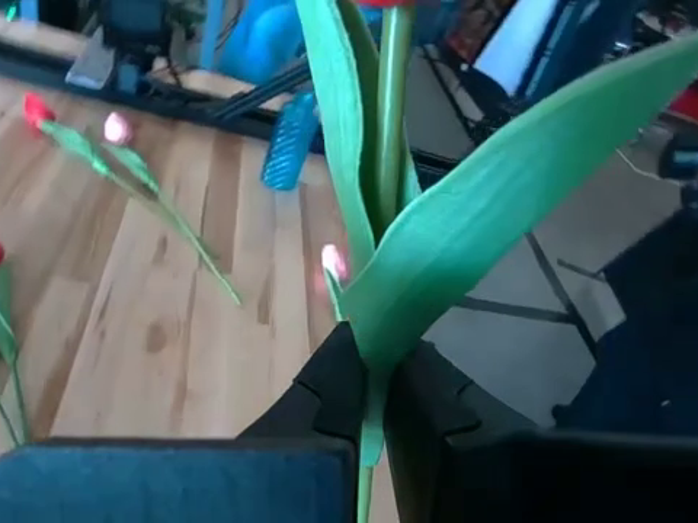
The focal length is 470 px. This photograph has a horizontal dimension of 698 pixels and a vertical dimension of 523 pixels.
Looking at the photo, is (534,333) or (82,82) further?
(534,333)

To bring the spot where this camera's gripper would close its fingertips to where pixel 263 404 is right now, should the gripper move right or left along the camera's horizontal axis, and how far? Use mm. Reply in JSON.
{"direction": "left", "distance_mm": 86}

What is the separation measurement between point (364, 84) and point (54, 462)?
0.240ft

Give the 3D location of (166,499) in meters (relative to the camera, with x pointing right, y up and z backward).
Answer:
(-0.014, -0.018, -0.035)

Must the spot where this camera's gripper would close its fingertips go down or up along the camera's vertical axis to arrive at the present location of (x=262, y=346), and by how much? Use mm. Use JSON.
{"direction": "down", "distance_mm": 69}

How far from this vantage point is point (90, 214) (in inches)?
20.74

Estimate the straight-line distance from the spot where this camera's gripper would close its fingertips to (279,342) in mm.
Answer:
405

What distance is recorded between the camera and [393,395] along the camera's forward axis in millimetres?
81

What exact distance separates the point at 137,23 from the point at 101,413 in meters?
0.507

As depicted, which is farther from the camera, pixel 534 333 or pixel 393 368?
pixel 534 333

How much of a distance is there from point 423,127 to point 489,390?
2.057 metres

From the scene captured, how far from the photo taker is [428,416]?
0.064 m

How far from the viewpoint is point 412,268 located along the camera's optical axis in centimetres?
7.8

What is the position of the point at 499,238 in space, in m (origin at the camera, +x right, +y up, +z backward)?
(0.024, 0.004, -0.076)

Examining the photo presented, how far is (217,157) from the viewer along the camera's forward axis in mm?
688

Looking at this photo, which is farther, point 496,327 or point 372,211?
point 496,327

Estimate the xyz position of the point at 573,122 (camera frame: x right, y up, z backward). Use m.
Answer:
(0.031, 0.019, -0.067)

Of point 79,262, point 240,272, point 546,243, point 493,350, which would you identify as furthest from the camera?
point 546,243

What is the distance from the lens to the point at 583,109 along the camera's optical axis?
0.066 meters

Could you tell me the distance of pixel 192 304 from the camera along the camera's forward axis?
1.622 feet

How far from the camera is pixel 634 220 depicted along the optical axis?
3.308 meters

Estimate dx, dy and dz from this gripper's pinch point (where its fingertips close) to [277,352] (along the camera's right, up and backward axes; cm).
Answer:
(-8.1, -7.5, -38.1)

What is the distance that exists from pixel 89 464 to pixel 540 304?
2407 millimetres

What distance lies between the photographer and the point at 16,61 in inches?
25.51

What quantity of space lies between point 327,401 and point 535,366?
2.053m

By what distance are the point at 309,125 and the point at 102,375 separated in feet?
1.299

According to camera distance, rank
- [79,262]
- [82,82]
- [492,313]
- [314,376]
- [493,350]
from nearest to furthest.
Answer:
[314,376]
[79,262]
[82,82]
[493,350]
[492,313]
